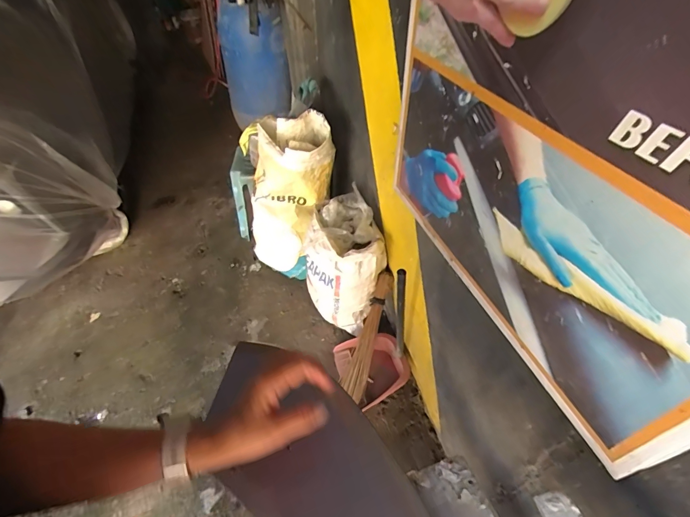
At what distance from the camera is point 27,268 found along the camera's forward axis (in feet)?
4.93

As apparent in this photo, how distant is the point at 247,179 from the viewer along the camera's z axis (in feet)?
5.89

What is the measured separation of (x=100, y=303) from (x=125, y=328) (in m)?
0.25

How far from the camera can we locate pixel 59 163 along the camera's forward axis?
59.48 inches

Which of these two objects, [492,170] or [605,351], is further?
[492,170]

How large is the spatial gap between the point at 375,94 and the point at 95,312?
172.0 centimetres

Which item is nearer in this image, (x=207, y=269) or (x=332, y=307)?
(x=332, y=307)

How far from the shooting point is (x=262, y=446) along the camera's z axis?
37.5 centimetres

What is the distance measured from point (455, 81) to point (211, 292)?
1571 millimetres

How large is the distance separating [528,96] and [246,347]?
59.3 cm

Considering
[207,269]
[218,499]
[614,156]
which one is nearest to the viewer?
[614,156]

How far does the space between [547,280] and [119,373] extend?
5.633 ft

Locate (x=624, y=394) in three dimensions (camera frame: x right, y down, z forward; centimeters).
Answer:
(36.4, 17.7, 45.5)

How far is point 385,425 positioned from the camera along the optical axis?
138.7 centimetres

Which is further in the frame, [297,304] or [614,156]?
[297,304]

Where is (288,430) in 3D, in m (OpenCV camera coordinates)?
(-0.062, 0.188, 0.382)

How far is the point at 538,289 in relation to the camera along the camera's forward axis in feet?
1.81

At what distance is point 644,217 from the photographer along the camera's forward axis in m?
0.38

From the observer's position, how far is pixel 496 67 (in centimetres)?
53.1

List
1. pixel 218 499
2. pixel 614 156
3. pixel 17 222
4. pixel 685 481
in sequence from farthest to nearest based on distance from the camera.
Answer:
pixel 17 222 > pixel 218 499 > pixel 685 481 > pixel 614 156

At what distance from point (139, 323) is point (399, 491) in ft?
5.32

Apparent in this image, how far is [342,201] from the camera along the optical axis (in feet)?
4.90

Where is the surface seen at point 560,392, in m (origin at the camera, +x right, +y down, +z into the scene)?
(0.352, 0.219, 0.572)
